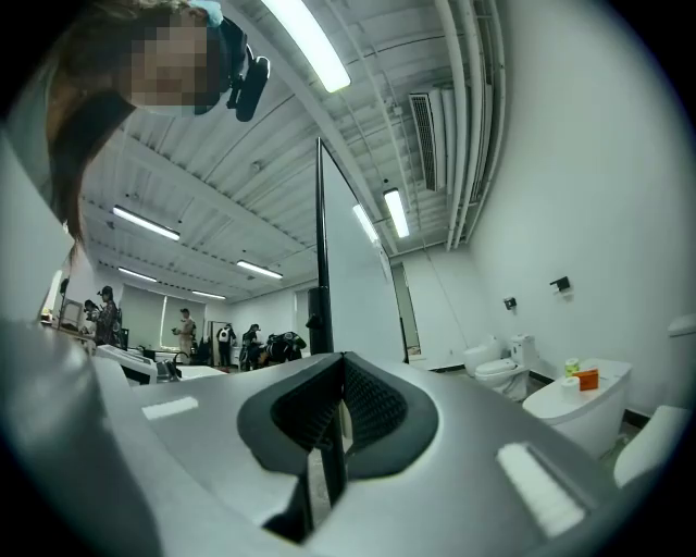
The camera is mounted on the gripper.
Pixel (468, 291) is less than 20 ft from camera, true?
yep
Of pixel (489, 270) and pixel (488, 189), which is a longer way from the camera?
It would be pixel (489, 270).
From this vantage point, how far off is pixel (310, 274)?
Its depth is about 14.0 ft.
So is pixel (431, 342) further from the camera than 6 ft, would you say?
yep
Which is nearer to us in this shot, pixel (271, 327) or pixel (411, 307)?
Pixel (411, 307), it seems.
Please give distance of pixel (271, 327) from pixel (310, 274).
About 6.4 ft.
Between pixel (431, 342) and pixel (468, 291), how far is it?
Approximately 3.9 ft.
